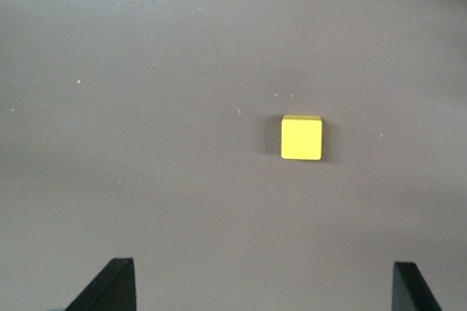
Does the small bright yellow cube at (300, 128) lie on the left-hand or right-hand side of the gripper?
right

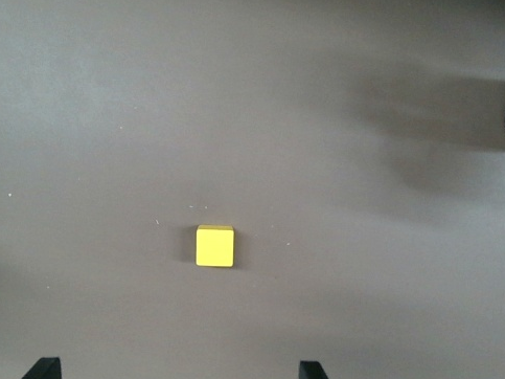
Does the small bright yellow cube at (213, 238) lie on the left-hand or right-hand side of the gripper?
right

